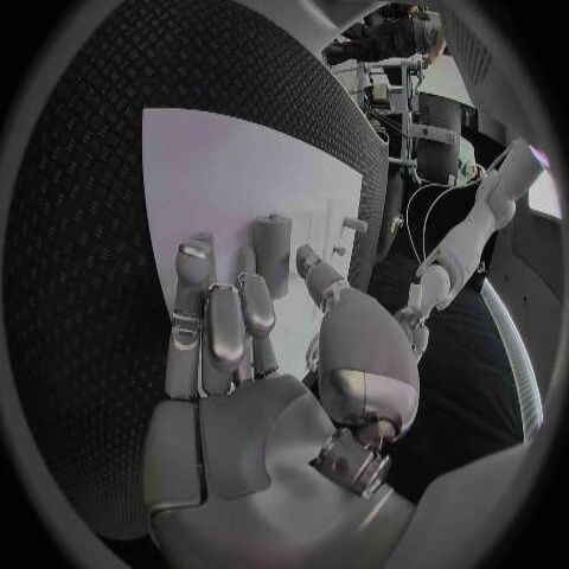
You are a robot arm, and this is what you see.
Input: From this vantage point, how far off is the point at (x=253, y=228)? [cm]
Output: 14.3 centimeters
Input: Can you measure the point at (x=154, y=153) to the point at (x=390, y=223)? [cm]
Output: 151.0 centimeters
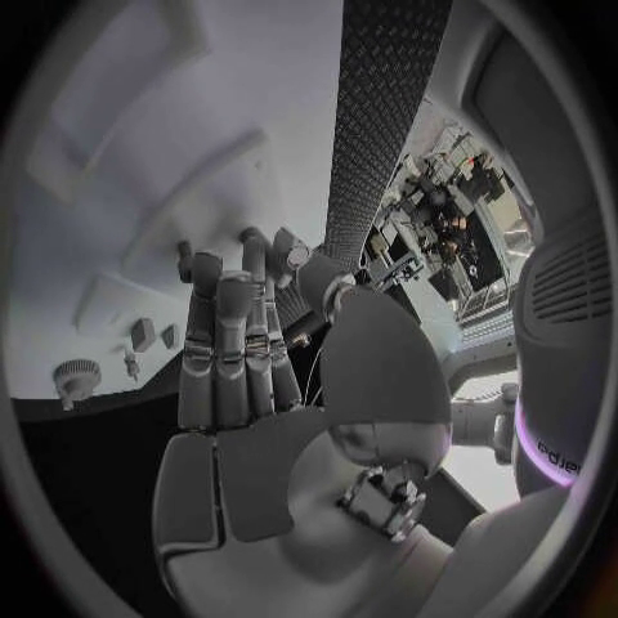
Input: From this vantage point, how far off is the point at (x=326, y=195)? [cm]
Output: 15.4 centimeters
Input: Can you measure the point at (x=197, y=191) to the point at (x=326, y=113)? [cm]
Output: 8.5 centimeters
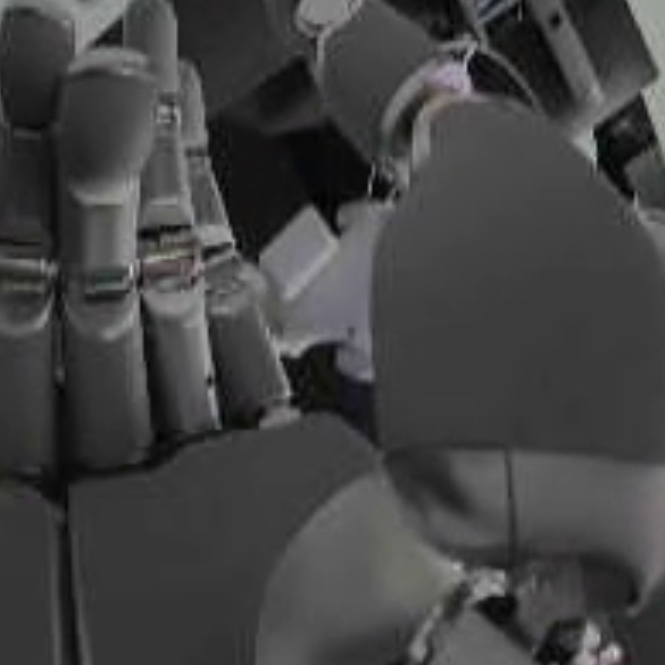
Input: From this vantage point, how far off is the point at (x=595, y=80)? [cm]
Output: 96.6 centimeters
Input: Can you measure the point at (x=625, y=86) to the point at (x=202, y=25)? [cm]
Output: 124.1 centimeters
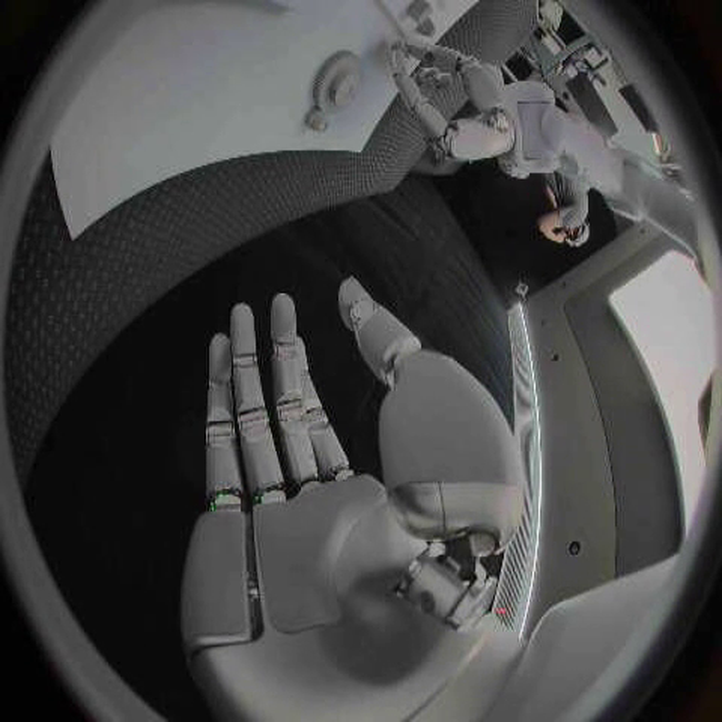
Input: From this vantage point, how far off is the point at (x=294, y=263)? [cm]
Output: 29.6 centimeters
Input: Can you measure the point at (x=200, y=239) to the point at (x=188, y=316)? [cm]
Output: 7.1 centimeters
